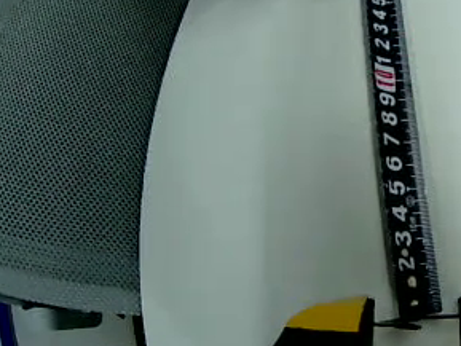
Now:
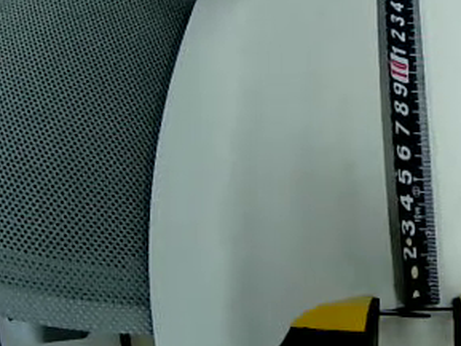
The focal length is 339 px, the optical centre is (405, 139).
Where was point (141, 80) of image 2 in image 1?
[138, 84]
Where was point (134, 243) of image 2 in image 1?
[129, 233]
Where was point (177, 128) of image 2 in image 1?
[169, 129]
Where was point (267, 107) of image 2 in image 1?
[243, 111]
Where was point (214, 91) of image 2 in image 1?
[200, 95]
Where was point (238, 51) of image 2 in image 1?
[222, 57]
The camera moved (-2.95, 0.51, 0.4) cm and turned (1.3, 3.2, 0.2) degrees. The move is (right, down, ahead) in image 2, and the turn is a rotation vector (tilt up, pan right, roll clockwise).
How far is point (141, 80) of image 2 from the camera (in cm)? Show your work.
In image 1: (138, 84)
Lens distortion: too large to triangulate
Depth ≈ 19.1 cm
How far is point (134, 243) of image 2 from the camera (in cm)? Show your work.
In image 1: (129, 233)
Lens distortion: too large to triangulate
Depth ≈ 15.9 cm
